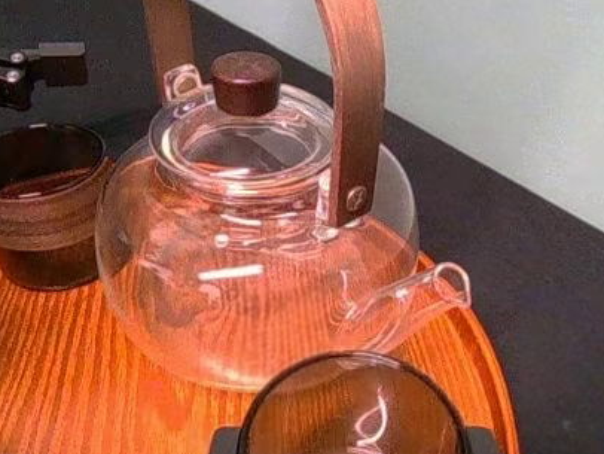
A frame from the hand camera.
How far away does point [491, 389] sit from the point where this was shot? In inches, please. 9.5 inches
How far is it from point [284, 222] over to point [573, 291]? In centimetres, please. 18.2 centimetres
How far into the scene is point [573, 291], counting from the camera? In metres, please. 0.307 metres
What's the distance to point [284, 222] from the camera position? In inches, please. 8.5 inches
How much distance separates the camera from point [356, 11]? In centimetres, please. 17.2 centimetres
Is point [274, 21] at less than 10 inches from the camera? no
